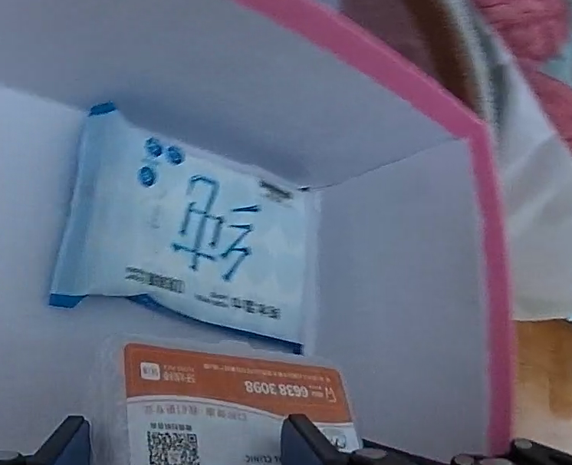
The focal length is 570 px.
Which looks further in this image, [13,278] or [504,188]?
[504,188]

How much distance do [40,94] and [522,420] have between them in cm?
47.3

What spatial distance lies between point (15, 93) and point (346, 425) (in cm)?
17.3

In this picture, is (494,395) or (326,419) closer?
(326,419)

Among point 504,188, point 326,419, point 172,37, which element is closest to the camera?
point 326,419

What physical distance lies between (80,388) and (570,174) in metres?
0.245

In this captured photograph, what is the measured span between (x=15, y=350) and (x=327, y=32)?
0.153 meters

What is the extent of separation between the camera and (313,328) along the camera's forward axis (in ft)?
0.926

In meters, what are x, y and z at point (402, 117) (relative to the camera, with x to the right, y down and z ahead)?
(0.049, -0.048, 0.234)

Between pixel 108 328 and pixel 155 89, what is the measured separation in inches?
3.67

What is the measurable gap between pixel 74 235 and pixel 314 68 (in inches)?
4.18

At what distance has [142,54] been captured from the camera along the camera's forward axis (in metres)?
0.190

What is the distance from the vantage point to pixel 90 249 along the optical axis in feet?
0.643

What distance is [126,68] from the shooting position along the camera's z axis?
0.198 m

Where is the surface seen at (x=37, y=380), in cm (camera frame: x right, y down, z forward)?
(-8.7, 5.1, 18.4)

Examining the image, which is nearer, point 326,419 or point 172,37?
point 326,419

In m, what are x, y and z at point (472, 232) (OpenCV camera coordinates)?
(0.079, -0.001, 0.234)

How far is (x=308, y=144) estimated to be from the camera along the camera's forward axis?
0.844ft

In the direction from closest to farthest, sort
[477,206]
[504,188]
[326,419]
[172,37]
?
1. [326,419]
2. [172,37]
3. [477,206]
4. [504,188]

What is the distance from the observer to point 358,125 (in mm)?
241

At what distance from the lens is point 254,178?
0.251m

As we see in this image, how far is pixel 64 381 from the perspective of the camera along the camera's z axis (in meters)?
0.191

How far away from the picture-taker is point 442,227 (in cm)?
24.5
